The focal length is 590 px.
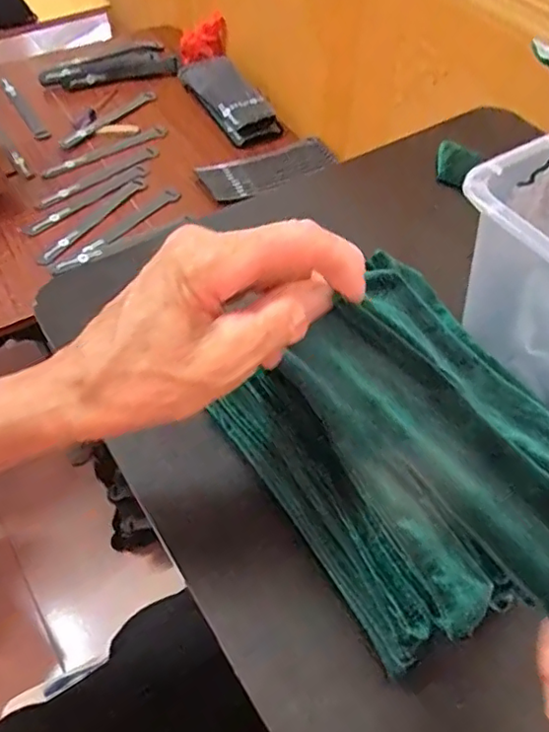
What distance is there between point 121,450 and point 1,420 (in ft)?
0.417

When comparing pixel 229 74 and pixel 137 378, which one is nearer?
pixel 137 378

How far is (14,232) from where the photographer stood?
809 millimetres

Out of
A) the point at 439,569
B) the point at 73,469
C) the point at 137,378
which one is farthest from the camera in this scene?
the point at 73,469

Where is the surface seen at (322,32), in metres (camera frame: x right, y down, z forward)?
(0.073, -0.504, 0.889)

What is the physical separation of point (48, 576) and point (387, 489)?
997mm

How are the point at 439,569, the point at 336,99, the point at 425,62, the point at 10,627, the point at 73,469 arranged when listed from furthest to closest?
1. the point at 73,469
2. the point at 10,627
3. the point at 336,99
4. the point at 425,62
5. the point at 439,569

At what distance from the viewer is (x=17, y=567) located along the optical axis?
107.9cm

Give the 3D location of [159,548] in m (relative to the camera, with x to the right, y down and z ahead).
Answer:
(-0.214, 0.338, 1.108)

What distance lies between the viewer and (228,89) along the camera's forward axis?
0.978m

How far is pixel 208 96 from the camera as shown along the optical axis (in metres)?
0.976

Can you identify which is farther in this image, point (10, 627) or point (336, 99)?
point (10, 627)

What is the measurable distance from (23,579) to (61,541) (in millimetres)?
88

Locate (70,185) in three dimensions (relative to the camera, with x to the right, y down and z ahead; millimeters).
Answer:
(-301, -266, 874)

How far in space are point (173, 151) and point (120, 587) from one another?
773mm

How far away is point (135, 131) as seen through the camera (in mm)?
940

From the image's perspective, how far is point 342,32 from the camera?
0.845 m

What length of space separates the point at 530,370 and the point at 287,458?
150mm

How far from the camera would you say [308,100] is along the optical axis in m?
0.981

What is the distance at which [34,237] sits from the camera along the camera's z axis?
0.812 meters

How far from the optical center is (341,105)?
2.992 feet

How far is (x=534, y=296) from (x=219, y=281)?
20.2cm
